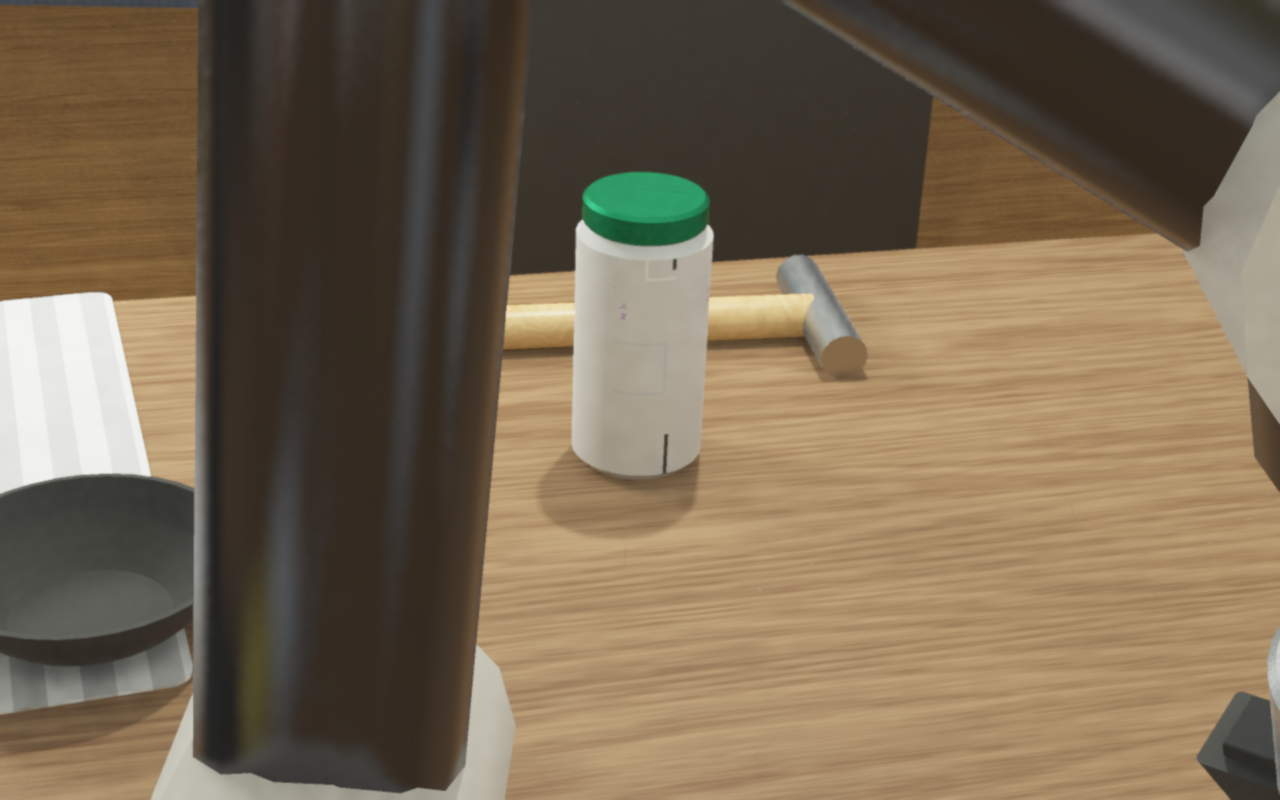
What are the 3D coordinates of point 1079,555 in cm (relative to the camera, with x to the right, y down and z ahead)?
(21.1, 7.5, 94.0)

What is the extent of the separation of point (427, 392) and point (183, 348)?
67.4 cm

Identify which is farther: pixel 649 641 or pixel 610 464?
pixel 610 464

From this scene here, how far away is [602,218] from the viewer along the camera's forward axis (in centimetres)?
92.6

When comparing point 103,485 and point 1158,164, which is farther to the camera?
point 103,485

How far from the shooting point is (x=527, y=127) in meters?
2.150

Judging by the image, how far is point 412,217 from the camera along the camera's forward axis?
433 mm

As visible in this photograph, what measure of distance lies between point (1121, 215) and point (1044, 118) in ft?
8.865

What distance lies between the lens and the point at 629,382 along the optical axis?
3.134 feet

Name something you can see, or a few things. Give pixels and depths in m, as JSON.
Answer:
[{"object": "jar", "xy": [641, 324], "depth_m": 0.940}]

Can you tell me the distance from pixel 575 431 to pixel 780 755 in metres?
0.251

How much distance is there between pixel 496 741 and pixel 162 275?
220.8cm

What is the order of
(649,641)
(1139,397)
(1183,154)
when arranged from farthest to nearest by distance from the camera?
(1139,397) → (649,641) → (1183,154)

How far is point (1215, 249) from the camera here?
0.380 metres

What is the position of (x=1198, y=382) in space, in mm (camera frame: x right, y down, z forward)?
(316, -10, 1107)

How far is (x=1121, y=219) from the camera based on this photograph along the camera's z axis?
2984 mm

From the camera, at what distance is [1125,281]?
4.023 ft

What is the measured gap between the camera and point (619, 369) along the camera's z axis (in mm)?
953
